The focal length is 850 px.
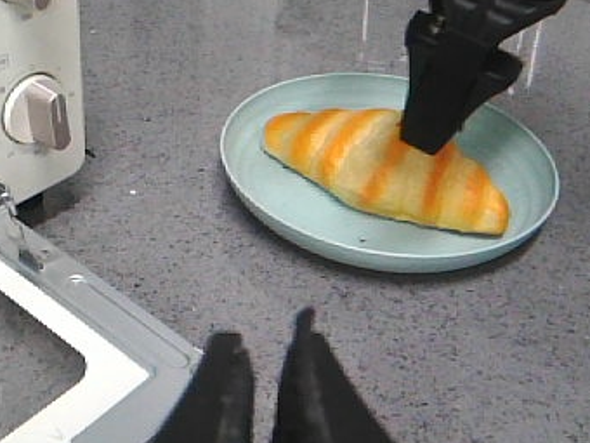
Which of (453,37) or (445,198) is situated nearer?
(453,37)

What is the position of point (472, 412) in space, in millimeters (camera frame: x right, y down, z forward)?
(77, 83, 386)

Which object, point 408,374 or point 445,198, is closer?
point 408,374

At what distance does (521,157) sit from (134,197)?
0.787 feet

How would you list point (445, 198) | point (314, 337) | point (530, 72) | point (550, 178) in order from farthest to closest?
point (530, 72) → point (550, 178) → point (445, 198) → point (314, 337)

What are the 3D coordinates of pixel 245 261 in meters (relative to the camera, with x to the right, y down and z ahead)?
(-0.026, 0.021, 0.454)

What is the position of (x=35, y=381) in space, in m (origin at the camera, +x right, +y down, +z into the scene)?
(-0.113, 0.069, 0.376)

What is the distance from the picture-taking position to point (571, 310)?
445 mm

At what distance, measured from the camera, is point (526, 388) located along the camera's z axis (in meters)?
0.400

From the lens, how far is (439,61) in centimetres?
39.8

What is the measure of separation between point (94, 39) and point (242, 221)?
254mm

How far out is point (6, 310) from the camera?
0.406 metres

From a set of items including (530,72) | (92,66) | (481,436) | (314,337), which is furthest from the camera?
(530,72)

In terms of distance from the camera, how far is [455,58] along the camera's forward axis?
1.288ft

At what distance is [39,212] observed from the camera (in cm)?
47.0

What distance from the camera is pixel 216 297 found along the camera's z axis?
431mm

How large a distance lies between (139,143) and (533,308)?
10.10 inches

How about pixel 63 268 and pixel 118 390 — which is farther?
pixel 63 268

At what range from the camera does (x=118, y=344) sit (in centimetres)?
35.6

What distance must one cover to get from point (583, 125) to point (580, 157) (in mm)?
45

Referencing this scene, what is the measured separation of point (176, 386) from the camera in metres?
0.343

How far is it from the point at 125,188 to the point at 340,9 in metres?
0.322

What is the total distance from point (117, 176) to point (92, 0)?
0.263 meters
